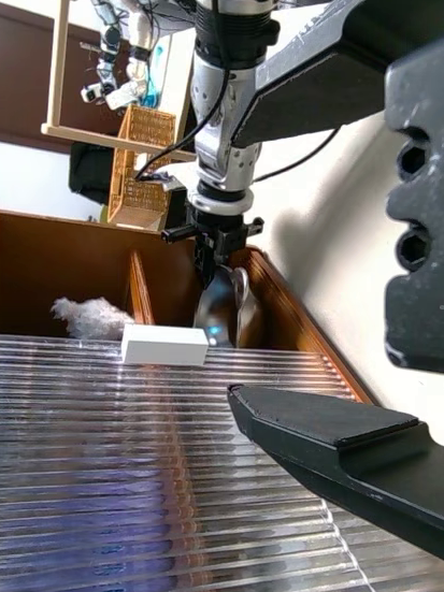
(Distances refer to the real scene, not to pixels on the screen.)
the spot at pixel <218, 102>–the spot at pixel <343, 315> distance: 221 mm
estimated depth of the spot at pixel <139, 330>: 308 mm
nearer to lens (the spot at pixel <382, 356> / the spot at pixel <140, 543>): The spot at pixel <140, 543>
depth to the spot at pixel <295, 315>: 440 mm
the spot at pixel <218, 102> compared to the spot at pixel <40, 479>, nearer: The spot at pixel <40, 479>
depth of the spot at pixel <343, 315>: 387 mm
